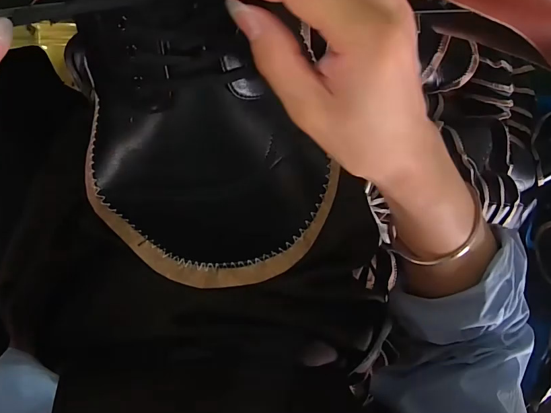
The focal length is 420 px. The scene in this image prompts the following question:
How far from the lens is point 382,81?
0.142 metres

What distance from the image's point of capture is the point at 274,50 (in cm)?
15.3

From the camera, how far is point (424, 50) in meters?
0.693

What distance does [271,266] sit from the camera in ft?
0.918

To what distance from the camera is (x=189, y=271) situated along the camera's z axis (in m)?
0.283

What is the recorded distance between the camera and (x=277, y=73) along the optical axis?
0.512ft
